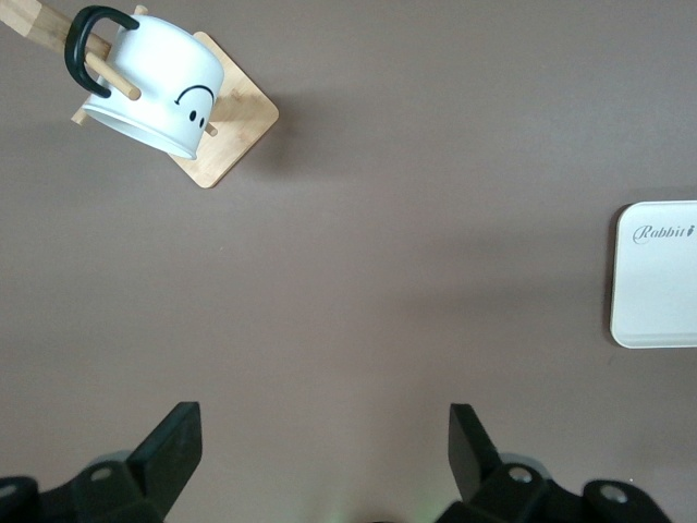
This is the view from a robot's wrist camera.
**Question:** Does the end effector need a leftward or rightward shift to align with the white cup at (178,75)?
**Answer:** Left.

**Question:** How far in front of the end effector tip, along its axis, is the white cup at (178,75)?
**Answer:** 0.188 metres.

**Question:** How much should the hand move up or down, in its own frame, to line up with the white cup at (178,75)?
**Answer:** 0.198 metres up.

